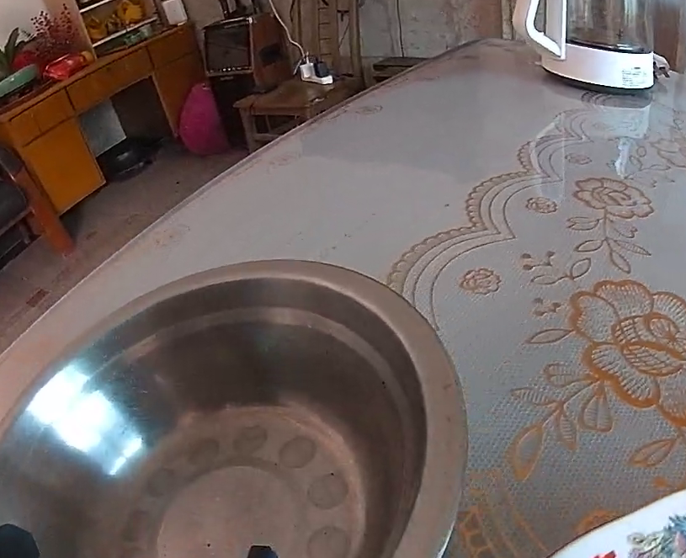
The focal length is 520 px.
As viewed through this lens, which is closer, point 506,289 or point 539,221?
point 506,289

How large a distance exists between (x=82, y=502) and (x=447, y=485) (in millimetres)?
144

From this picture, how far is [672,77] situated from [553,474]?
0.636m

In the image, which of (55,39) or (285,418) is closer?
(285,418)

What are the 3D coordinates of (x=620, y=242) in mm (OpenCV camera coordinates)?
(160, -30, 274)

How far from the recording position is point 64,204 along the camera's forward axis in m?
2.323

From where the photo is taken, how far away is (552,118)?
0.437 m

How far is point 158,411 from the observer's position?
191mm

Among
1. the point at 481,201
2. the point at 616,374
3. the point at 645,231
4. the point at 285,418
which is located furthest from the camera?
the point at 481,201

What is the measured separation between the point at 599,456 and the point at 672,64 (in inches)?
67.83

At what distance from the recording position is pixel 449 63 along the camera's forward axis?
0.617 meters

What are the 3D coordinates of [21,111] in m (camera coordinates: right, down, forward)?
(-1.437, -0.885, 1.992)

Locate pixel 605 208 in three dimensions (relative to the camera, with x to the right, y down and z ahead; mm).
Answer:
(167, -55, 305)

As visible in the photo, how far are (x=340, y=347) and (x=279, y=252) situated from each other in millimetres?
154

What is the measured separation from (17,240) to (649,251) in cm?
274.7

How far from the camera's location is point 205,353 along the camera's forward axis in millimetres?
191

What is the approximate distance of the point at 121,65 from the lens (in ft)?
7.729

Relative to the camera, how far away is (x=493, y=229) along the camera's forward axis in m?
0.297

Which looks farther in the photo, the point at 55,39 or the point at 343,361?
the point at 55,39

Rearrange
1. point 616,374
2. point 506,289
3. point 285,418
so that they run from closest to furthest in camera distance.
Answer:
point 285,418 < point 616,374 < point 506,289

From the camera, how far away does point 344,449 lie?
161mm

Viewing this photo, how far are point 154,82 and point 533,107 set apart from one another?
2548 mm

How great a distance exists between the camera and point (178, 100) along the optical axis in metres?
2.666
